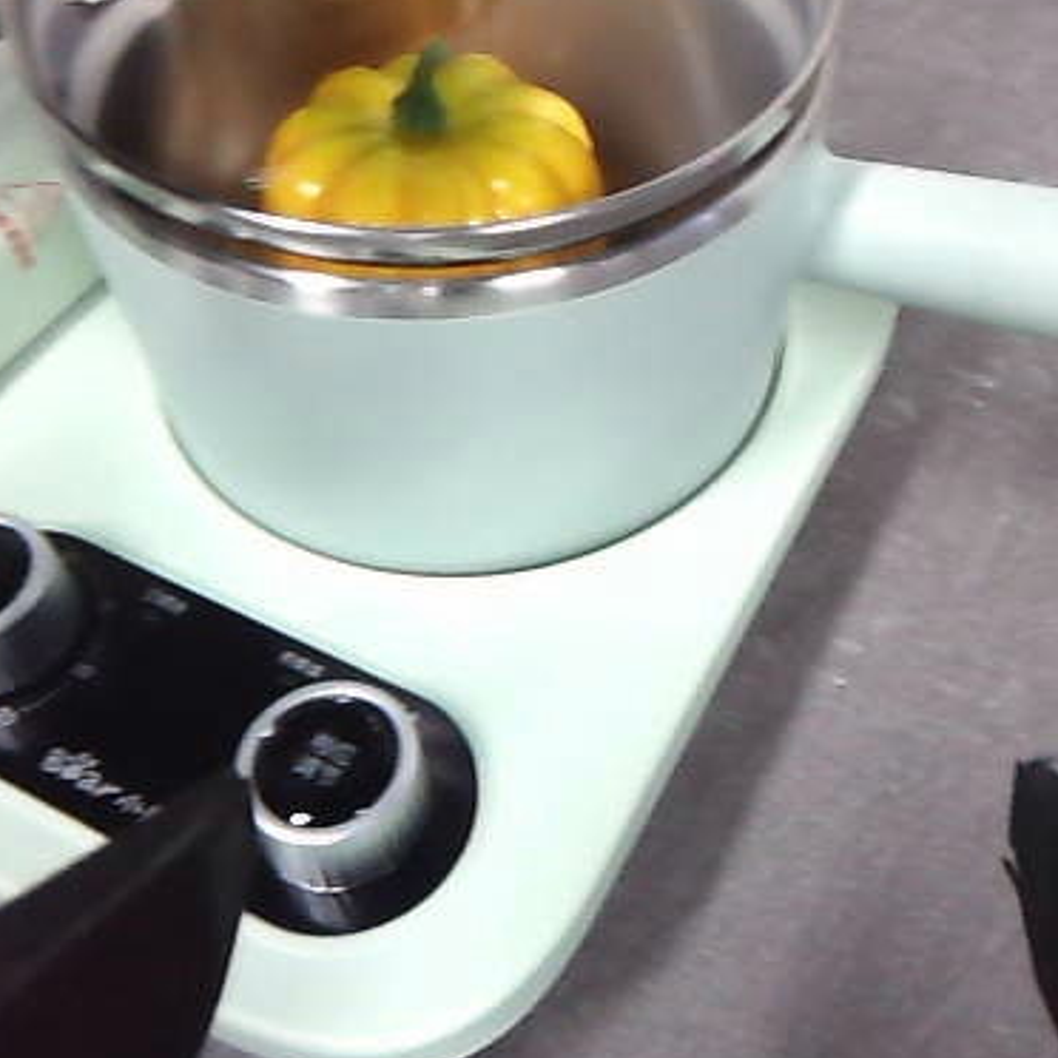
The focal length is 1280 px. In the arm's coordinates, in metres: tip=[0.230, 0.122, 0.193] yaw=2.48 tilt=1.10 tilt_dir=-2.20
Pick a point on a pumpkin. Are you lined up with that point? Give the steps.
Pumpkin: at (430, 146)
Where the gripper would land if lowered straight down: below the picture
Error right in the picture ~ -0.049 m
Error up in the picture ~ 0.192 m
Picture right, in the arm's axes = (cos(yaw), sin(yaw)) = (cos(2.48), sin(2.48)) = (-0.789, 0.614)
Picture up, in the arm's axes = (-sin(yaw), cos(yaw)) = (-0.614, -0.789)
Move = error right * picture right + error up * picture up = -0.049 * (-0.789, 0.614) + 0.192 * (-0.614, -0.789) = (-0.079, -0.182) m
New position = tip + move = (0.230, 0.122) + (-0.079, -0.182) = (0.151, -0.060) m
Distance to move = sqrt((-0.079)**2 + (-0.182)**2) = 0.198 m
Lined up (within 0.02 m)? 0.198 >= 0.02, so no
